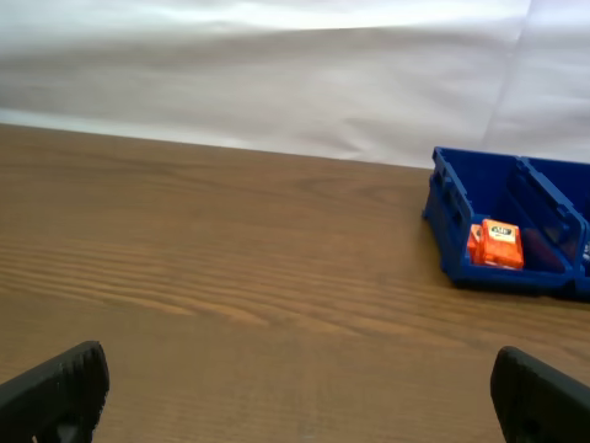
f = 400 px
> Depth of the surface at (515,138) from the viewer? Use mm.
555 mm, roughly.
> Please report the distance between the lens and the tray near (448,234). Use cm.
About 39.5 cm.
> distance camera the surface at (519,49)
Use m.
I'd estimate 0.496 m.
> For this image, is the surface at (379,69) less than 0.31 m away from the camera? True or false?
false
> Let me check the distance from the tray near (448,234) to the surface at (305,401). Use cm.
About 22.1 cm apart.
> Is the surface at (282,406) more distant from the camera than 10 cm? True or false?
true
